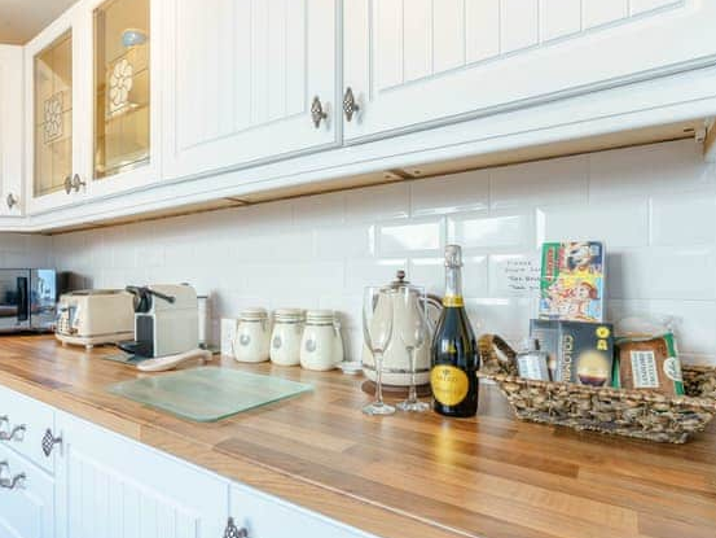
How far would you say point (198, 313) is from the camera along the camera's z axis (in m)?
1.55

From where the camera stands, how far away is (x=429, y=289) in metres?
1.12

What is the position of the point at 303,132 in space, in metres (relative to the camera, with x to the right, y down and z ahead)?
(-0.11, -0.29, 0.95)

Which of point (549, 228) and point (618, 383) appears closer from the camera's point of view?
point (618, 383)

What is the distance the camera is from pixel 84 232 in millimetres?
2176

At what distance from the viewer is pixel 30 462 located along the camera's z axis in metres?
1.09

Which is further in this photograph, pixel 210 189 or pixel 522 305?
pixel 210 189

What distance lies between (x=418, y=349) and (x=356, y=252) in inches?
15.5

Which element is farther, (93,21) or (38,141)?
(38,141)

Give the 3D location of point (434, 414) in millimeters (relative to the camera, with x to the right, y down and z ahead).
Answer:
(139, 264, 804)

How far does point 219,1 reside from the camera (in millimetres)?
1119

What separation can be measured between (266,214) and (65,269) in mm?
1493

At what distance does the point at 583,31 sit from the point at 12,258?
2.67 m

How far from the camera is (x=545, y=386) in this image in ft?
2.29

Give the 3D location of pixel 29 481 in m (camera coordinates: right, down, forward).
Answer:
(-0.81, 0.52, 1.10)

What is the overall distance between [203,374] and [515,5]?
1043 millimetres

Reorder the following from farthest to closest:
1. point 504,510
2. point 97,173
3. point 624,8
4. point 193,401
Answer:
point 97,173
point 193,401
point 624,8
point 504,510

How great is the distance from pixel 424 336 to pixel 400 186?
1.39 feet

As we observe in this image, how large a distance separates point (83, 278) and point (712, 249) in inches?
93.8

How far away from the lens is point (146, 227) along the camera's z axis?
184 centimetres

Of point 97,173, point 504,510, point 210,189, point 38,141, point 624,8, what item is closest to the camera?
point 504,510

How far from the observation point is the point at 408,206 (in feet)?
3.80

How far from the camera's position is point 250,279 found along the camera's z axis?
1489mm
